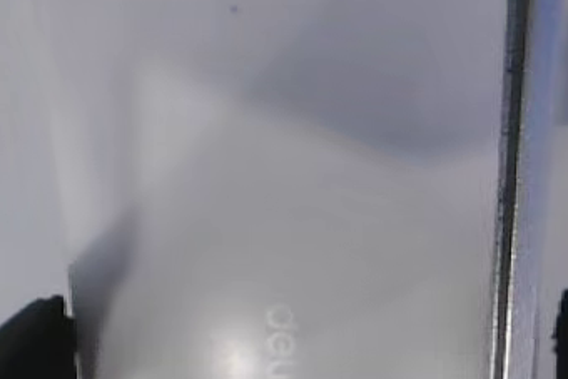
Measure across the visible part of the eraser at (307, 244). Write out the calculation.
Physical size ≈ 5.9 cm
Opposite edges: (71, 244), (493, 244)
Apparent size = 493 − 71 = 422 px
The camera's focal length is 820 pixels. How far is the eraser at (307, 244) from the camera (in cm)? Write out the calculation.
Depth = focal length × physical size ÷ apparent size = 820 × 5.9 ÷ 422 = 11.5 cm
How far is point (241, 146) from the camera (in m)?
0.110
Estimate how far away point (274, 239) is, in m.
0.114
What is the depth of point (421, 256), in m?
0.115
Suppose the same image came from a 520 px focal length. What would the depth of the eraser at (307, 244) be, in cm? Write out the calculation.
Depth = focal length × physical size ÷ apparent size = 520 × 5.9 ÷ 422 = 7.3 cm
